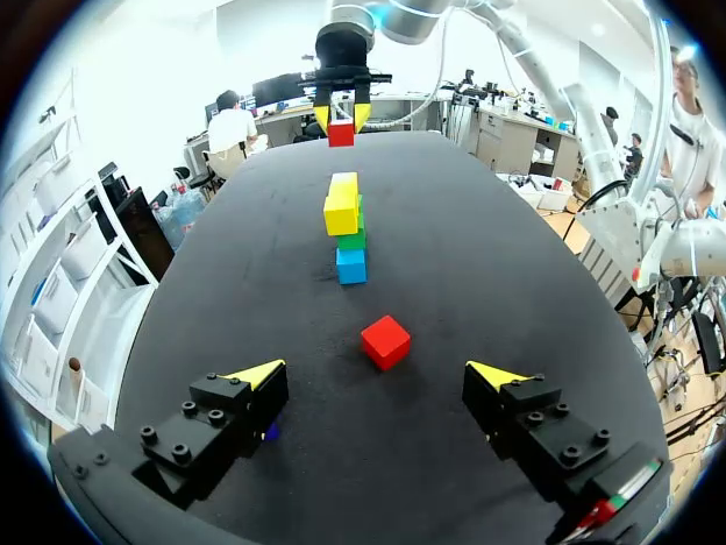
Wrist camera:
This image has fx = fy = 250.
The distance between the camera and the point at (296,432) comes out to 165mm.
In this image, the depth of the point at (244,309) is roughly 262mm.
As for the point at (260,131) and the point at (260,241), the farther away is the point at (260,131).
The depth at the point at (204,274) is 311mm.
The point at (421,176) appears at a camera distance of 477mm.
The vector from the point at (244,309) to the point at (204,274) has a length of 118mm.
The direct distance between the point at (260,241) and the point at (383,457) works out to 327mm.
